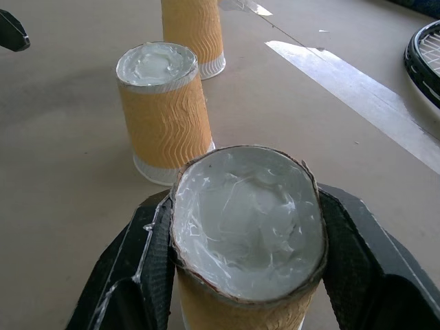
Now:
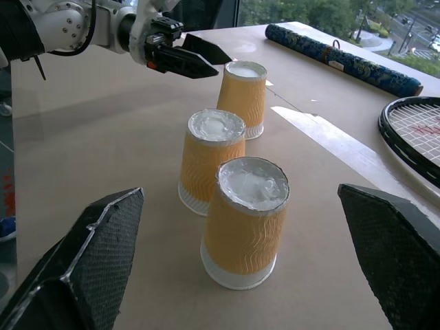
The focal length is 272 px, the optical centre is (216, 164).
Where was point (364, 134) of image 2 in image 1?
[383, 70]
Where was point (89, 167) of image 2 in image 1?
[33, 127]
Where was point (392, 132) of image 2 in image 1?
[422, 65]
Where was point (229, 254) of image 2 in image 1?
hidden
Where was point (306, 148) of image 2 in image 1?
[304, 92]
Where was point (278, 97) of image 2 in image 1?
[277, 29]
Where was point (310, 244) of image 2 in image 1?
hidden
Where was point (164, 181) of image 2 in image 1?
[119, 140]
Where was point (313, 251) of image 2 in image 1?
hidden
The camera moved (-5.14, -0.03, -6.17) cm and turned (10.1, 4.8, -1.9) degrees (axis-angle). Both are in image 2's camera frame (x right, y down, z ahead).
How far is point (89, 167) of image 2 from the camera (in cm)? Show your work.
Same point in image 1: (33, 127)
Lens distortion: small
Without the rotation = (33, 127) rotated by (-10.1, -4.8, 1.9) degrees = (1, 168)
Disparity in x = 1 - 89 = -88 px
Pixels from centre = 1 - 216 = -215 px
Depth = (focal length * move right - pixels from centre * move ahead) / disparity = (272 * (-5.14) - (-215) * (-6.17)) / (-88) = (-1398.08 - 1326.55) / (-88) = -2724.63 / (-88) = 31.0 cm
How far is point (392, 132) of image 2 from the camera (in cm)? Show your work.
Same point in image 1: (422, 65)
Lens distortion: small
Without the rotation = (422, 65) rotated by (-10.1, -4.8, 1.9) degrees = (383, 126)
Disparity in x = 383 - 392 = -9 px, too small to triangulate
Estimated depth: about 36.9 cm
